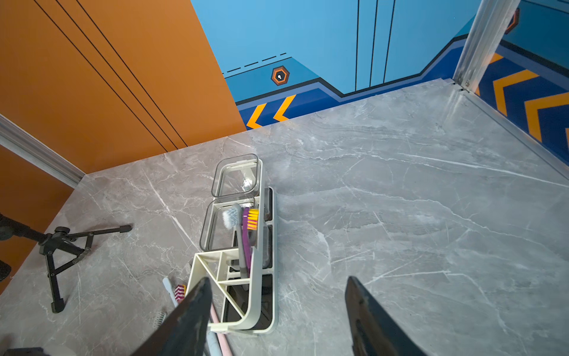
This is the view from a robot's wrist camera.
[INFO] TCP to the white toothbrush holder at (260, 277) along tool axis: 0.097 metres
[INFO] L/R of the white toothbrush holder at (260, 277) w.r.t. gripper: left
[INFO] viewer distance to the grey brush at (239, 227): 0.196 metres
[INFO] hand lateral shift for the grey brush at (239, 227): left by 0.040 metres
